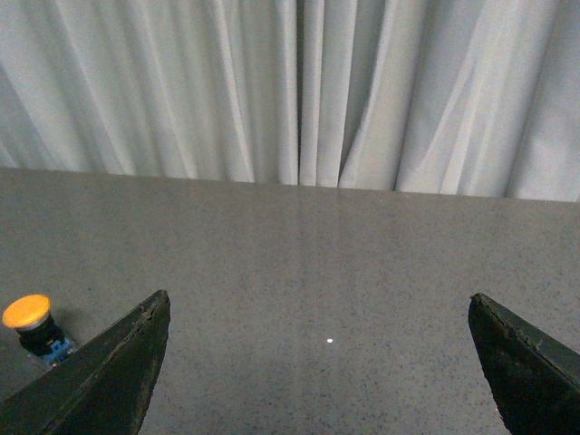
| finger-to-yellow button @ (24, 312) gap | 0.338 m |
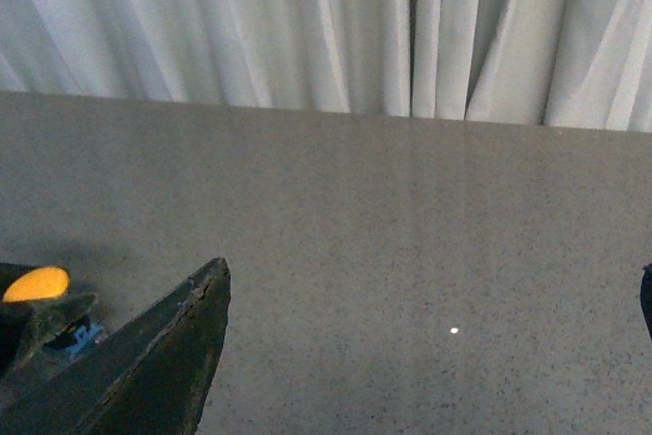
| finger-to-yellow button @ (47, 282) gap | 0.340 m |
